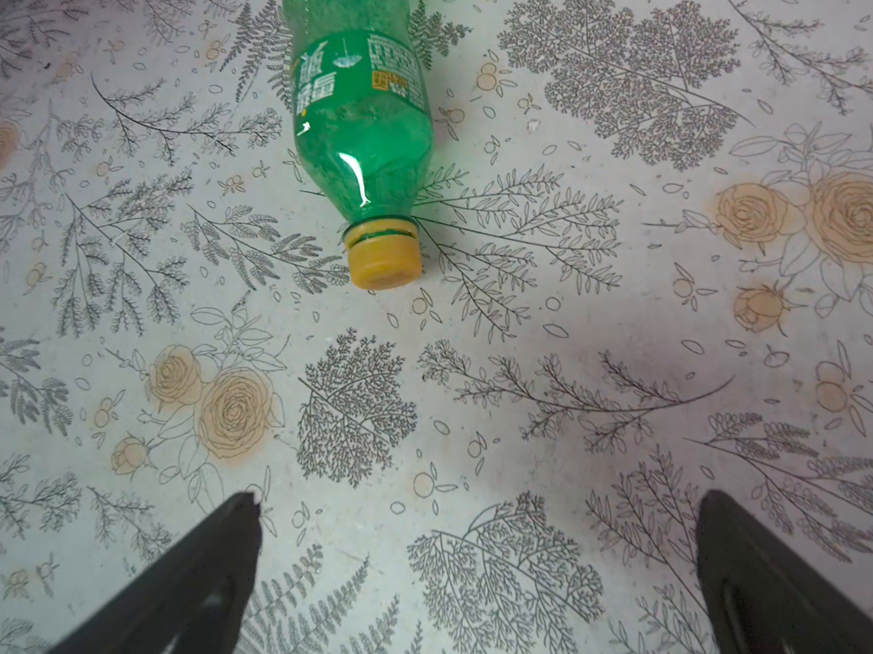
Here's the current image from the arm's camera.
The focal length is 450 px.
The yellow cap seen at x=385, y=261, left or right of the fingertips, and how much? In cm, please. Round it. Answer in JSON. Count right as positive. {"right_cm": -3}
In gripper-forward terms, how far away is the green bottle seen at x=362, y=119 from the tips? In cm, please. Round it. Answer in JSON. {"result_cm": 12}
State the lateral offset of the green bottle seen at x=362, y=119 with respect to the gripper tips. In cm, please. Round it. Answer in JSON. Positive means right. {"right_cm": -4}
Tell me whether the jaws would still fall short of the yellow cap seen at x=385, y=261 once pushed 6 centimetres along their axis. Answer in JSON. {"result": true}
